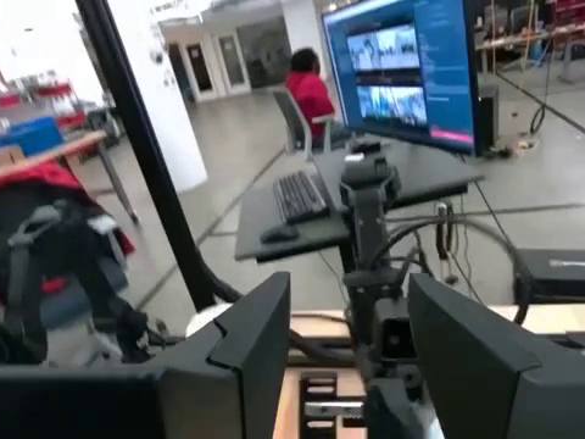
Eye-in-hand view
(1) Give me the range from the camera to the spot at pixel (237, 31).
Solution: 542.3 cm.
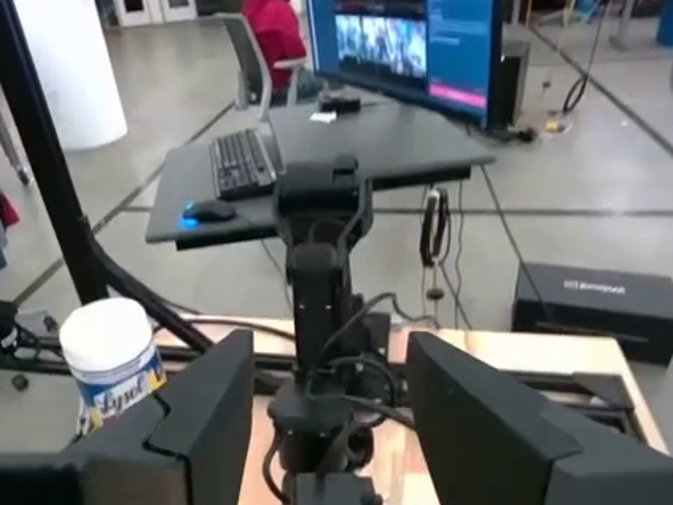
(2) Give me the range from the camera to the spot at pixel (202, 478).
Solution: 6.4 cm.
